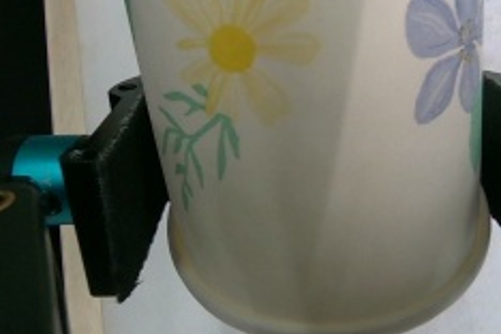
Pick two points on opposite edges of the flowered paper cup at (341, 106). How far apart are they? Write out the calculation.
True size ≈ 5.8 cm
Opposite edges: (149, 109), (481, 105)
Size in the image = √((481 - 149)² + (109 - 105)²) = 332 px
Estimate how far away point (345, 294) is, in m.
0.079
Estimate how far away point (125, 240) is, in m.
0.084
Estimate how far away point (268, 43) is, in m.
0.066
